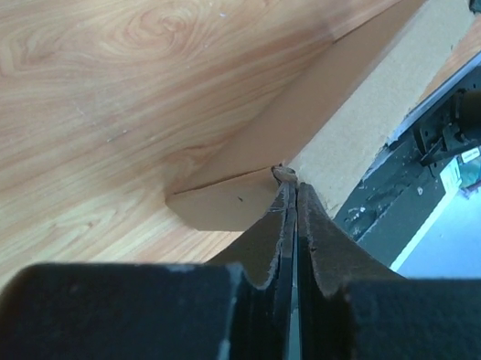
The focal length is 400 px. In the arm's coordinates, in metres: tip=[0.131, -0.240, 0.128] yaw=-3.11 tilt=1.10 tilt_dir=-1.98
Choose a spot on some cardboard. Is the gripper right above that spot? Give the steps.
Cardboard: pixel (325, 124)
Where the gripper would land: (239, 185)
Gap right in the image: about 0.014 m
Gap up in the image: about 0.026 m
Image right, in the arm's axes = (cos(yaw), sin(yaw)) = (cos(-3.11), sin(-3.11)) = (-1.000, -0.032)
Image up, in the arm's axes = (-sin(yaw), cos(yaw)) = (0.032, -1.000)
Move = gap right * image right + gap up * image up = 0.014 * (-1.000, -0.032) + 0.026 * (0.032, -1.000) = (-0.013, -0.026) m
New position = tip + move = (0.131, -0.240) + (-0.013, -0.026) = (0.118, -0.266) m
Distance to move = sqrt((-0.013)^2 + (-0.026)^2) = 0.029 m
Lined up (within 0.02 m)? 0.029 >= 0.02, so no
